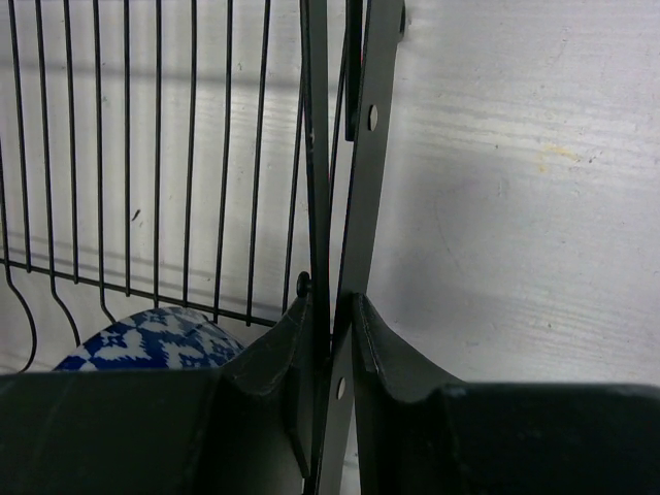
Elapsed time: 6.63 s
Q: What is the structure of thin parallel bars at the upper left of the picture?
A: A black wire rack
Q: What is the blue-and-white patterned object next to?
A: It is next to the bottom edge of a black wire rack.
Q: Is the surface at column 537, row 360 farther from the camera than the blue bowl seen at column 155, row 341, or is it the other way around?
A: the surface at column 537, row 360
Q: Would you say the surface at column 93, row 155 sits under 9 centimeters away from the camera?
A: no
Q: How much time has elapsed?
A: The elapsed time is 6.63 s.
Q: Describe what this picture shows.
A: A dark gripper reaches in from the bottom around an upright black metal bar of a wire rack, with a rounded blue-and-white patterned object at the lower left and a pale, worn surface behind.
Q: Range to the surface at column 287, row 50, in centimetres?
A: roughly 18.4 centimeters
